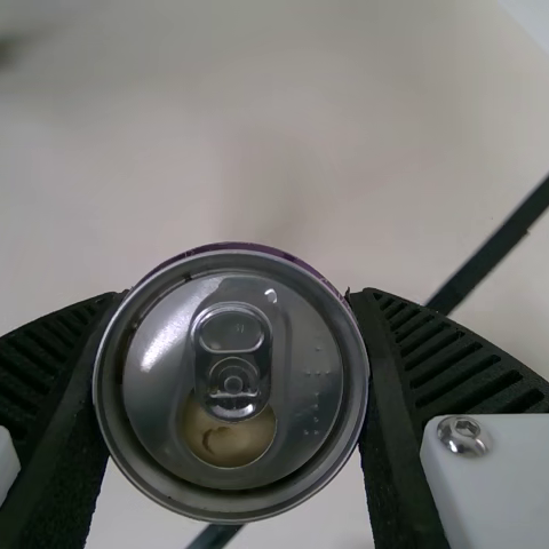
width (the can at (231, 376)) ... 53 millimetres
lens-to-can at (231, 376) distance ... 84 millimetres
